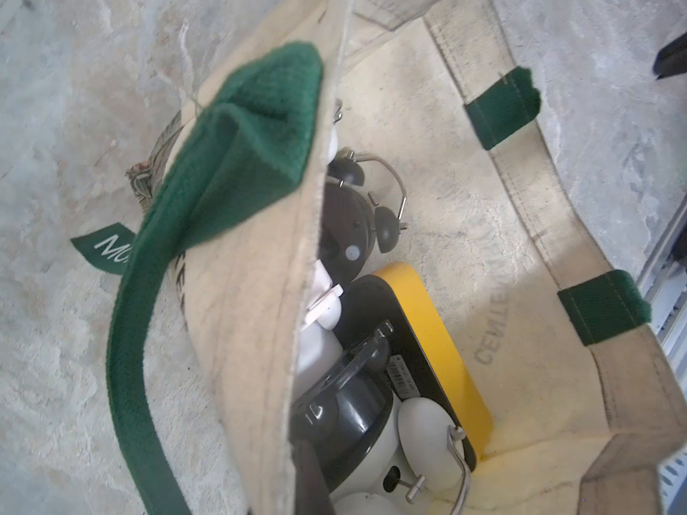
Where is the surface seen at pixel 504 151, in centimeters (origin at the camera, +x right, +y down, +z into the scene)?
(12.1, -7.7, 27.7)

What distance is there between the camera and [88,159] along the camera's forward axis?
29.5 cm

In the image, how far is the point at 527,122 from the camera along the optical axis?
0.255 meters

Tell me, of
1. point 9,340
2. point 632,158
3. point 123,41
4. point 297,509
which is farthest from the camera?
point 632,158

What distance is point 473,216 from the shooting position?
0.995 feet

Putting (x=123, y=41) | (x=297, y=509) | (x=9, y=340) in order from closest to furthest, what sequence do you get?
(x=297, y=509) < (x=9, y=340) < (x=123, y=41)

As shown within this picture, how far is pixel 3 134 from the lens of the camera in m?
0.281

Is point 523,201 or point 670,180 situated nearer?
point 523,201

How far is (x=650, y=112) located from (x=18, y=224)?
684 mm

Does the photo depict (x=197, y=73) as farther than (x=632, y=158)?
No

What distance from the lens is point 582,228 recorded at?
27.7 centimetres

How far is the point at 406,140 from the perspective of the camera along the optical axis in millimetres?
280

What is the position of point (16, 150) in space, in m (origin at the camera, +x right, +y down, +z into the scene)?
(-0.328, -0.101, 0.282)

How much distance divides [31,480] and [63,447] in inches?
1.59

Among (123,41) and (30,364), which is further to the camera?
(123,41)

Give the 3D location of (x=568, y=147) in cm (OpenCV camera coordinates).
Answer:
(24.2, -11.3, 40.4)

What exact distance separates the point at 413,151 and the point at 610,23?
330 mm

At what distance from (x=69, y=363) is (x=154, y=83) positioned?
276mm

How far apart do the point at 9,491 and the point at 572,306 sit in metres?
0.507

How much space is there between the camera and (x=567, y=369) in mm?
266

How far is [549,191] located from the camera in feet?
0.916

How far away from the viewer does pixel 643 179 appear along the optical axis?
1.368ft
